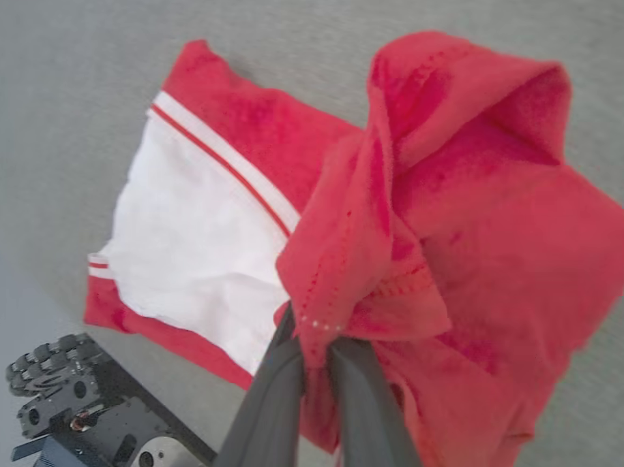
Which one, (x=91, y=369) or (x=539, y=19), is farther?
(x=91, y=369)

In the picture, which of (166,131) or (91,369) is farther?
(91,369)

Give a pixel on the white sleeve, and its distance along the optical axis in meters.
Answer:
(186, 244), 0.206 meters

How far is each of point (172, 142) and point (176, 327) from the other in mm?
116

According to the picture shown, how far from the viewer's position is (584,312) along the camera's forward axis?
149 millimetres

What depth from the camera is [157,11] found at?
25.4cm

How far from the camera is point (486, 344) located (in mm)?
150

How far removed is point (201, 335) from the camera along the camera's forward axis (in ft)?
0.677

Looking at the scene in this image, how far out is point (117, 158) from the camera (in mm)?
244

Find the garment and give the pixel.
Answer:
[494,229]

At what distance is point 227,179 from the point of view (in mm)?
200

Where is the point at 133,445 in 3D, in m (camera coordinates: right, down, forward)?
(-0.228, 0.272, 0.418)

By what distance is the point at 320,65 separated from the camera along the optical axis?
0.207 metres

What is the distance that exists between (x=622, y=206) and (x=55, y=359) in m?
0.583

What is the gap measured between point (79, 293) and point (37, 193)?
98 millimetres

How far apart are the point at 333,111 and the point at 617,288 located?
0.168 metres

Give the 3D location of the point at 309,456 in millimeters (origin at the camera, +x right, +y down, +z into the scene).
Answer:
(-1, 131, 193)

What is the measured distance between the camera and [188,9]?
0.805 feet

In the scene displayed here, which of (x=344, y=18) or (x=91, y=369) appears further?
(x=91, y=369)
